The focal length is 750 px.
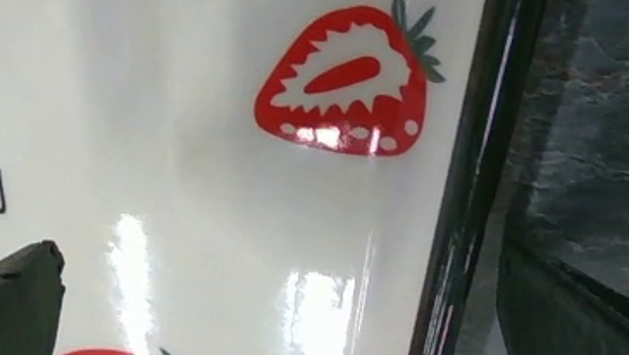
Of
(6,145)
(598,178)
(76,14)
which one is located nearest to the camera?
(598,178)

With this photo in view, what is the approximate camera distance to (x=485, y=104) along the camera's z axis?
13.4cm

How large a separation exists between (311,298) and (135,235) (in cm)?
4.8

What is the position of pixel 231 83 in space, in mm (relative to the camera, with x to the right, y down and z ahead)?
(-17, -19, 152)

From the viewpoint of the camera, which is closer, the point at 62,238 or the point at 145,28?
the point at 145,28

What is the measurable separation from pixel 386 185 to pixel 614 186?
0.042 metres

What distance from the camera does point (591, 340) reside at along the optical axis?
0.345 ft

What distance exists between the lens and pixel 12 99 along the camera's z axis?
177mm

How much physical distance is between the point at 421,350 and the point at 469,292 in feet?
0.062

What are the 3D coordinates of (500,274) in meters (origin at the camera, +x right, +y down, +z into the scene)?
(0.036, 0.019, 0.148)

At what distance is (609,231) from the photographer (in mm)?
141

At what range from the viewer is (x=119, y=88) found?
0.536 ft

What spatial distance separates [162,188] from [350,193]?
0.155 feet

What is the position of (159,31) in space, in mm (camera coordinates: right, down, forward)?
(-32, -30, 152)

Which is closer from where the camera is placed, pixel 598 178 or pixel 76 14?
pixel 598 178

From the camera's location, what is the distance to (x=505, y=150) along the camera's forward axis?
0.140 m

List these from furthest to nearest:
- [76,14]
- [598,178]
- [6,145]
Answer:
[6,145]
[76,14]
[598,178]

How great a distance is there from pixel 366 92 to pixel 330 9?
0.017m

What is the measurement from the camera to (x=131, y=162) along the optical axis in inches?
6.84

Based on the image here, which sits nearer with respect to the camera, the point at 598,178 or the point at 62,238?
the point at 598,178

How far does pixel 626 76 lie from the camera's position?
12.6 centimetres

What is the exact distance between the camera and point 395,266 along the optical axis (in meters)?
0.160

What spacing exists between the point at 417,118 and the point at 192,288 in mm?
80
